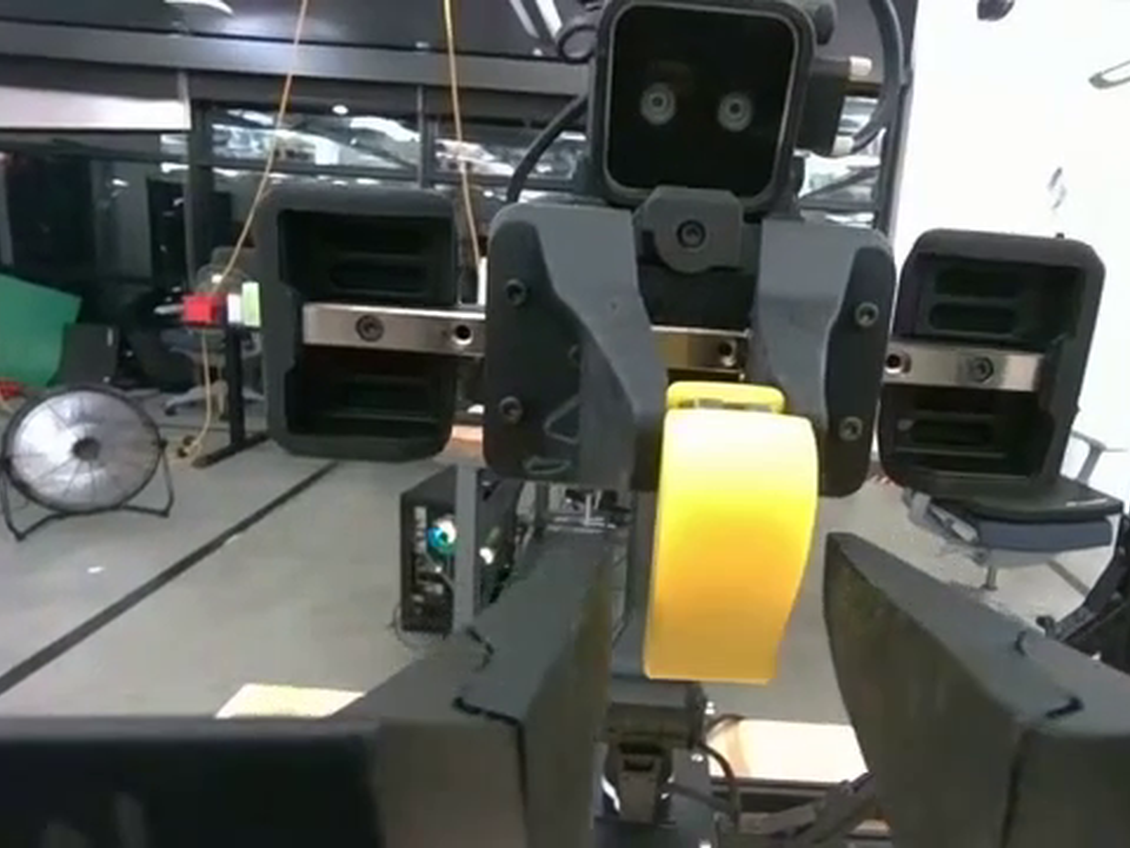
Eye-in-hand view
Planning a pinch grasp on the yellow block at (735, 519): how wide is it?

0.018 m

What's the distance from my viewpoint to the yellow block at (735, 519)?
Options: 0.087 m | 0.128 m

0.087 m

In the real world, how long is the yellow block at (735, 519)?
Options: 0.037 m | 0.011 m | 0.020 m | 0.006 m

0.037 m

